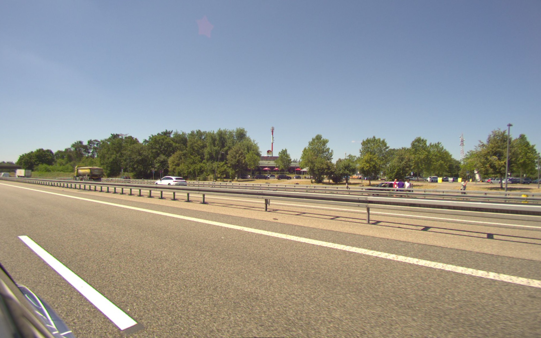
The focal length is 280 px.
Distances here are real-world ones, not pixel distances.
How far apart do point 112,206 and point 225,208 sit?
5287mm

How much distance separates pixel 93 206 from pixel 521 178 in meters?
65.7

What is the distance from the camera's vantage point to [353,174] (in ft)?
152

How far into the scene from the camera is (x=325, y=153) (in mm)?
79426

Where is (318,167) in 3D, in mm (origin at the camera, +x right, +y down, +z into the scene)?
(8873, -82, 47404)

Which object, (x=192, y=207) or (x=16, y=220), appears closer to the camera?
(x=16, y=220)

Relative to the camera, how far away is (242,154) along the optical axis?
6447 cm

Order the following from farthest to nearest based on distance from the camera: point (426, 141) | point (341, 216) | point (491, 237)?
point (426, 141)
point (341, 216)
point (491, 237)

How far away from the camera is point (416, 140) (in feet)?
202

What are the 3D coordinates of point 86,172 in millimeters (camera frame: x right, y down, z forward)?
(-38498, 864, 60076)

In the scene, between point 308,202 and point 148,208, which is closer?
point 308,202

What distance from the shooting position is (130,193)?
21693 mm

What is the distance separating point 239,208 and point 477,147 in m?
37.2

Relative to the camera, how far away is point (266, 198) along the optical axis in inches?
402

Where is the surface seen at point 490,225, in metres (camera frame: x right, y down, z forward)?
(6.75, 1.67, 8.47)

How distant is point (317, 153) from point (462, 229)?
70.9 metres

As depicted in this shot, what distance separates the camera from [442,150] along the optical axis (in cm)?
7699

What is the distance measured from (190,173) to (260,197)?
6837 cm

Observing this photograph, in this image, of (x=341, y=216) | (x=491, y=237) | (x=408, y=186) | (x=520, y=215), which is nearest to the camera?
(x=520, y=215)

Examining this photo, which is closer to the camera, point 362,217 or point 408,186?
point 362,217

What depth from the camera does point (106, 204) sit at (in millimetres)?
13474

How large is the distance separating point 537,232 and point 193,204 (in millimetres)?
11888

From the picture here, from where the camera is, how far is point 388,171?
41.1m
